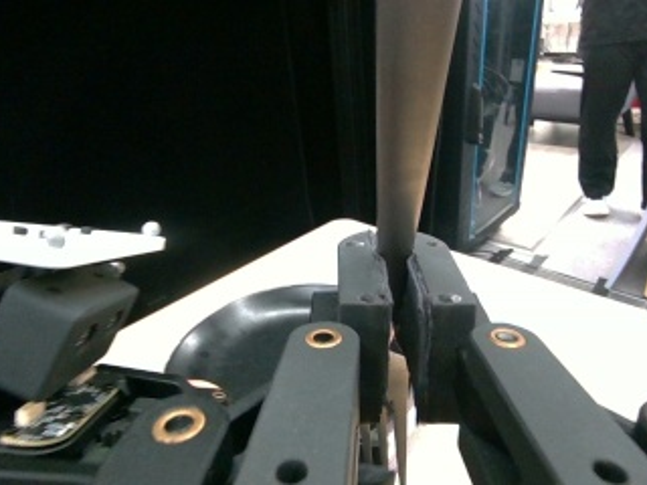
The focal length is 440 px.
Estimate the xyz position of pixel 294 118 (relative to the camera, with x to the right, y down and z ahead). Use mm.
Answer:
(-91, -399, 1417)

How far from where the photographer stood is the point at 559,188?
234.4 cm

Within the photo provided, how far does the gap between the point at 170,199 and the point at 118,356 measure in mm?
791

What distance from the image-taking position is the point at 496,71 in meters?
1.55

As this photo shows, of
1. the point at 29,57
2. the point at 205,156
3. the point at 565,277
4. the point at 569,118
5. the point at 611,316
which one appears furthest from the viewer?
the point at 569,118

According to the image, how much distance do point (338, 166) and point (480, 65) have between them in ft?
1.91

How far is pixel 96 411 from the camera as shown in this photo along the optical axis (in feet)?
0.46

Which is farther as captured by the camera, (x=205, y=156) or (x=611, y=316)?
(x=205, y=156)

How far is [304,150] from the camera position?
148.2 centimetres

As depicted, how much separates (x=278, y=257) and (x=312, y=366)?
51.5 centimetres

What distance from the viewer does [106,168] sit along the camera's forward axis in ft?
3.38

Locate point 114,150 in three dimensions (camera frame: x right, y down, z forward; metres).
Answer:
(-0.477, -0.211, 1.035)

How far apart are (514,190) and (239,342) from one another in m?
1.82

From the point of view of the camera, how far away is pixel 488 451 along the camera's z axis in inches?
2.48

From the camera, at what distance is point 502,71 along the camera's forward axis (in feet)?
5.20

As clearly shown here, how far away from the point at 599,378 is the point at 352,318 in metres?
0.36

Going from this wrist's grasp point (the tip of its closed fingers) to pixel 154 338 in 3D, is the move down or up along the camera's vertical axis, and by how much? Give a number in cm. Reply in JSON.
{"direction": "down", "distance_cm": 9.0}

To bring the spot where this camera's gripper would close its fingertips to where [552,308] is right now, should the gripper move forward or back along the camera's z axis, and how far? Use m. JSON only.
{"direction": "forward", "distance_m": 0.316}

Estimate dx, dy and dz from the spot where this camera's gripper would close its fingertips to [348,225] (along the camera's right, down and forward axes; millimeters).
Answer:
(22, -32, 532)

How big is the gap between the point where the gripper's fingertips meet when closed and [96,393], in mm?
108

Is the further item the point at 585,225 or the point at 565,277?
the point at 585,225

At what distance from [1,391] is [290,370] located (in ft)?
0.33

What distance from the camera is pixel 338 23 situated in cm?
137.0

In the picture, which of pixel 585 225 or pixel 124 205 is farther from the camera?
pixel 585 225

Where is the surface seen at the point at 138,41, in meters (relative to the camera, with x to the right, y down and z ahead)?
(-0.416, -0.455, 1.017)

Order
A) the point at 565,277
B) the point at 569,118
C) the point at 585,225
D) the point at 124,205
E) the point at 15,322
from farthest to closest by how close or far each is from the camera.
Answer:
the point at 569,118 → the point at 585,225 → the point at 565,277 → the point at 124,205 → the point at 15,322

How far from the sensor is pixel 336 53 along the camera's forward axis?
1.42 m
